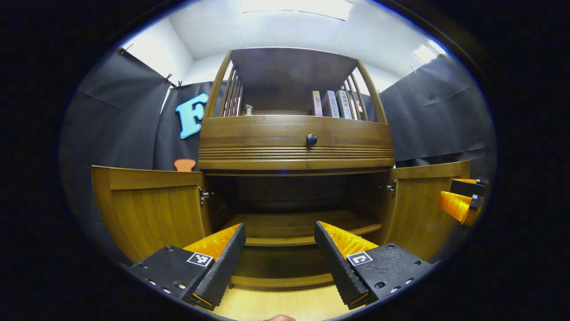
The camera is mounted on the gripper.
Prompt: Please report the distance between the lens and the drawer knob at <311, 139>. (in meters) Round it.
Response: Around 0.30m

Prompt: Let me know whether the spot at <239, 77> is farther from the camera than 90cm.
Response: Nope

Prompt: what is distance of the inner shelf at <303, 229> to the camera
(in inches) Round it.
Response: Around 15in

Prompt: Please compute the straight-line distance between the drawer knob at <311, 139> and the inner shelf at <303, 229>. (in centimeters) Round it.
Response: Around 30cm

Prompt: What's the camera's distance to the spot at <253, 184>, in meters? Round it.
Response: Around 0.59m

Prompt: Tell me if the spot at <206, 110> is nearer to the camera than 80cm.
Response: Yep

